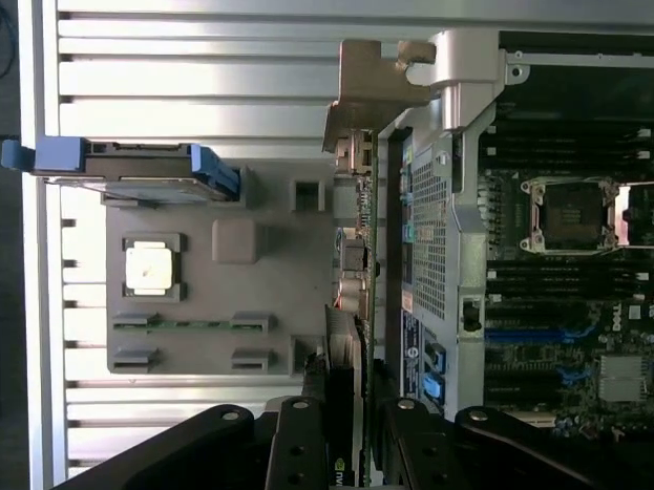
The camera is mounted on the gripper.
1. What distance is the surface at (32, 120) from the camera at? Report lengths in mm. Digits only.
397
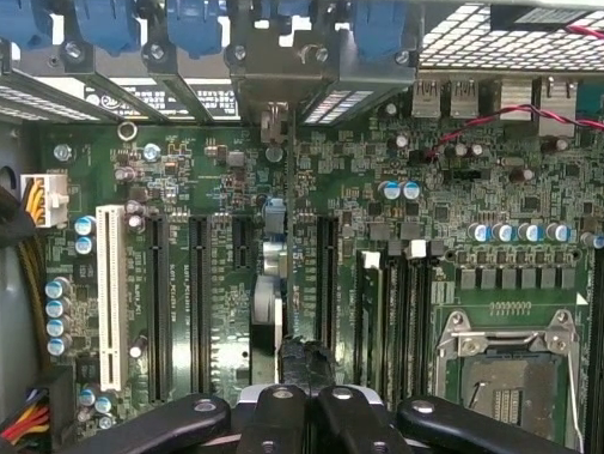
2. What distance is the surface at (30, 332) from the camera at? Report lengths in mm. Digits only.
219
